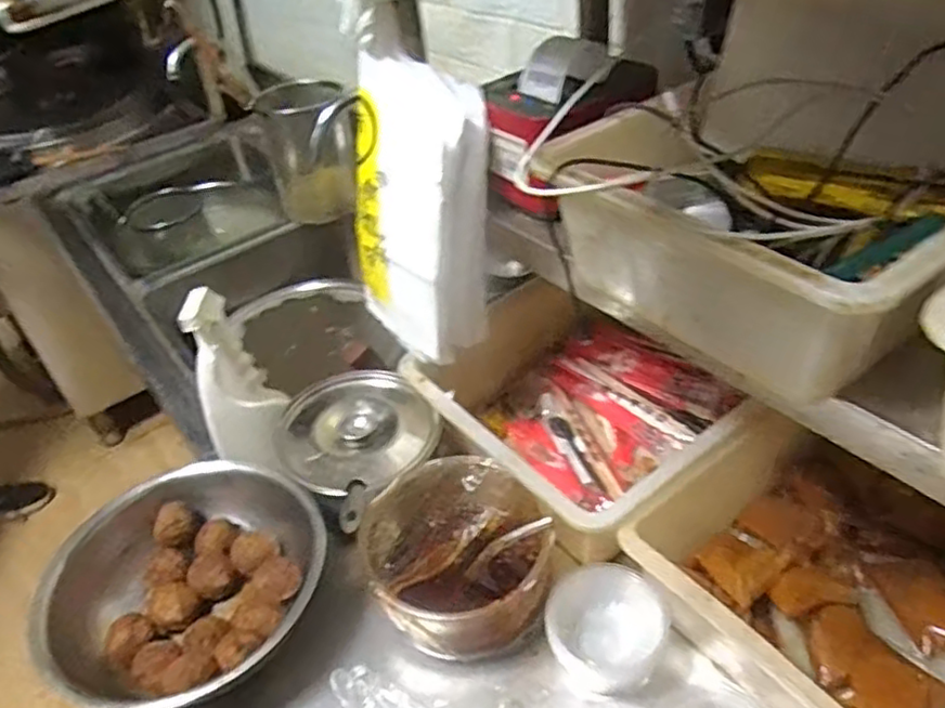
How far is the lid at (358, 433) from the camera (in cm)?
77.6
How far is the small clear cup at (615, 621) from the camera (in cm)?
63.6
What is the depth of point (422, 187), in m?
0.667
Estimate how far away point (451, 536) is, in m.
0.641
